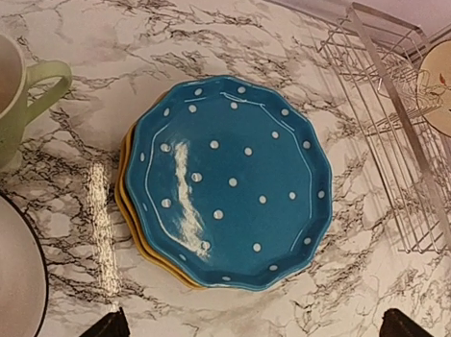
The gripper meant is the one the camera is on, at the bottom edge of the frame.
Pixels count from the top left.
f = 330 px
The gripper needs to line up with the mustard plate at pixel (x=122, y=205); what side-to-side move does that take, in inches?

left: 4.2

Measured only along the gripper's pointing direction, how far away from the fingertips is the mustard plate at pixel (x=122, y=205), in inches? Leave out the unit.

5.9

